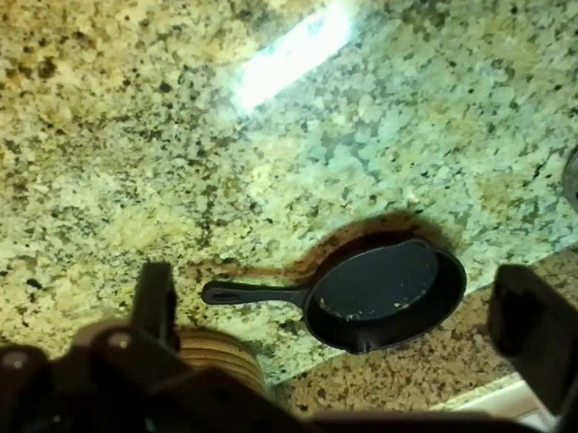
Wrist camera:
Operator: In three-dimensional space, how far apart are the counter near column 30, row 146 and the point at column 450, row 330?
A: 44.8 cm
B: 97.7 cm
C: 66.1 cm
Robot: A
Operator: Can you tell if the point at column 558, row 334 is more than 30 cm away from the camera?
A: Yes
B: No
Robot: B
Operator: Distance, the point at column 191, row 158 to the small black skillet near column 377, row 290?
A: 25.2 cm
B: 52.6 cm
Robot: A
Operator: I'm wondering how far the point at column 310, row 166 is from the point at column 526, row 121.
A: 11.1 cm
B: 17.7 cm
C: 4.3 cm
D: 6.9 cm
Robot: B
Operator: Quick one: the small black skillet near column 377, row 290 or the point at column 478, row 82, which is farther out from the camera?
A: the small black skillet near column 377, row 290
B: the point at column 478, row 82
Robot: A
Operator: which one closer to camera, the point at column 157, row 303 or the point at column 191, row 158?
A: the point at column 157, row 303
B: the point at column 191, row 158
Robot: A
